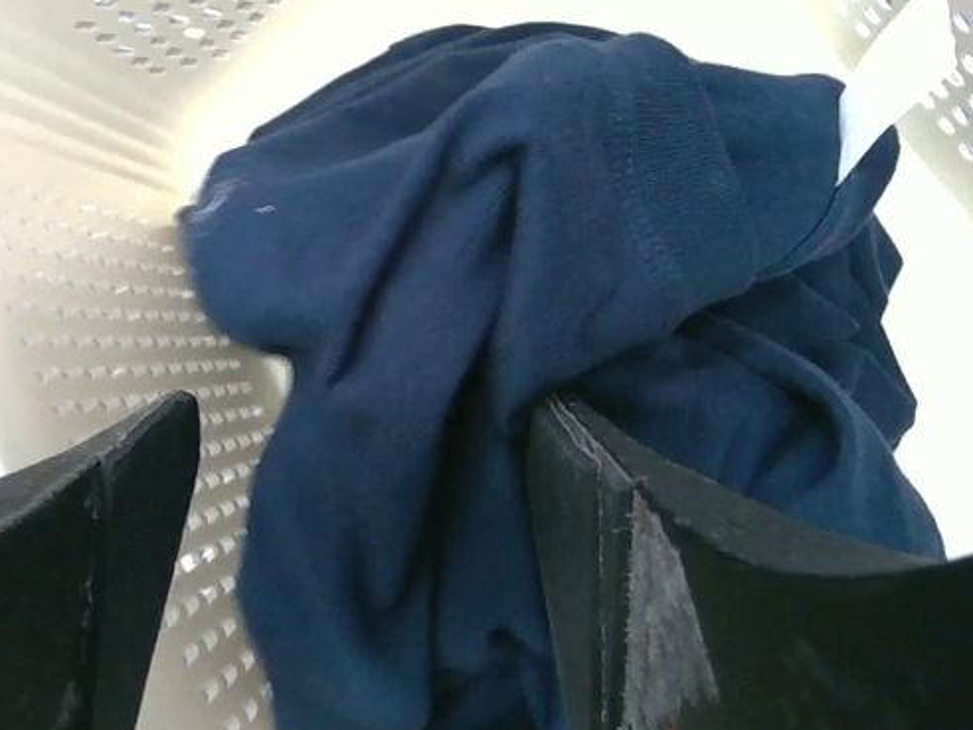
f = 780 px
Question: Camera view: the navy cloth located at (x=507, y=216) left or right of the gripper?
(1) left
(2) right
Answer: 2

